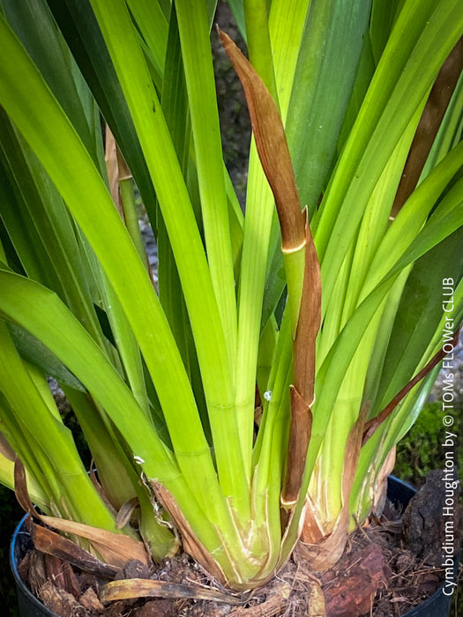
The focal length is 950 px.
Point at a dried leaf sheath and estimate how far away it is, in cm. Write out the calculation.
Location: (292, 258)
Edges: (218, 29), (292, 505)
Apparent size = √((292 − 218)² + (505 − 29)²) = 482 px
Physical size ≈ 19.0 cm
Distance = focal length × physical size / apparent size = 950 × 19.0 / 482 = 37.4 cm
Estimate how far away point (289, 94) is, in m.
0.445
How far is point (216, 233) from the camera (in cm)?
43.0
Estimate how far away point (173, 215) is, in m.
0.401
